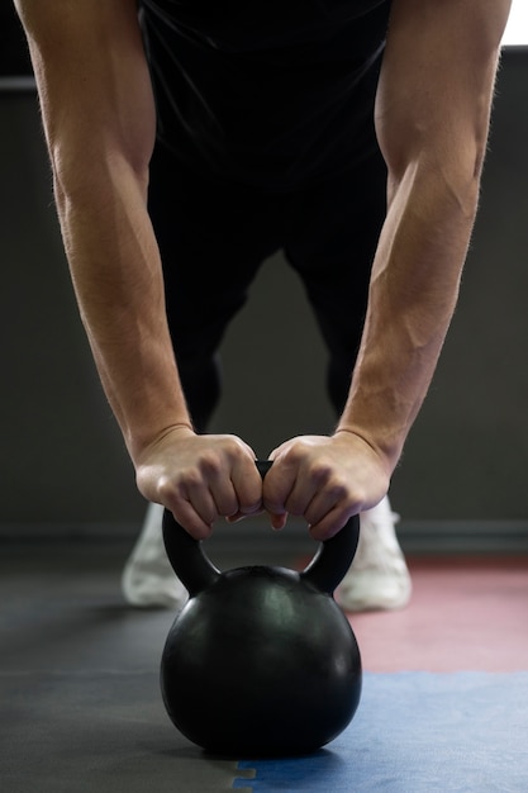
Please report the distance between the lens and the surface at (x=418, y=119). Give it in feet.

5.9 feet.

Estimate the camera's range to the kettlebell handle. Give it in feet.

5.4 feet.

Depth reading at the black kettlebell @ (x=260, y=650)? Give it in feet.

5.2 feet.

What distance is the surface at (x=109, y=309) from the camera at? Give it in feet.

5.9 feet.

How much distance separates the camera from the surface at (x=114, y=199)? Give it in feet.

5.9 feet.

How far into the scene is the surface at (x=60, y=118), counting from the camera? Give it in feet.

5.9 feet.

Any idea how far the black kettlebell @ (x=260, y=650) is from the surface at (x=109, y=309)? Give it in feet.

1.4 feet.

